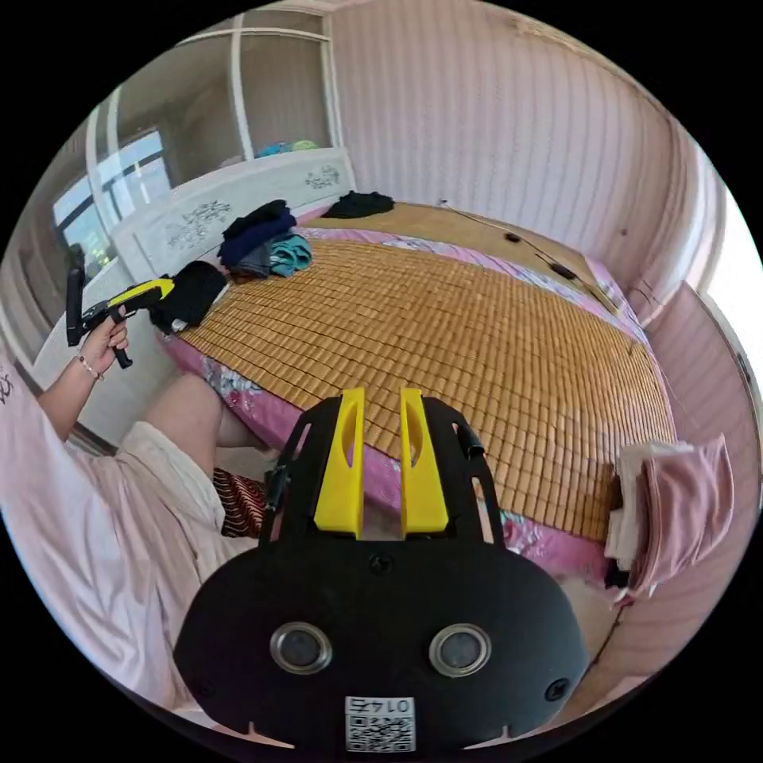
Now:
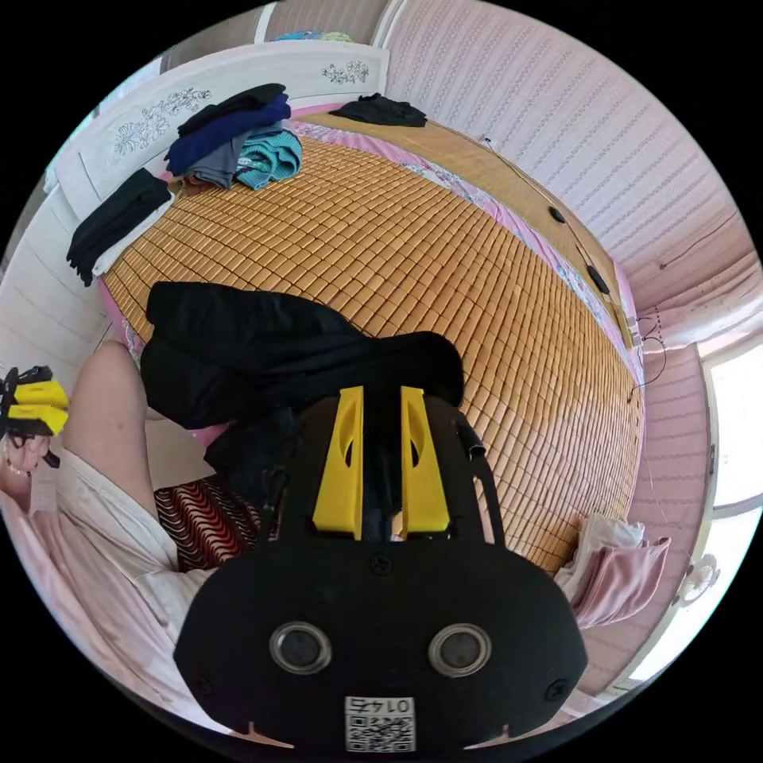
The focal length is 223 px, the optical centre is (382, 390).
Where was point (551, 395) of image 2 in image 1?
[532, 360]
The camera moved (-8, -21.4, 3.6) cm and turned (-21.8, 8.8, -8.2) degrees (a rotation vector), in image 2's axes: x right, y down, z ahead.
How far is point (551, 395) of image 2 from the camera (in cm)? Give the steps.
Same point in image 1: (532, 360)
Lens distortion: too large to triangulate
Depth ≈ 42.8 cm
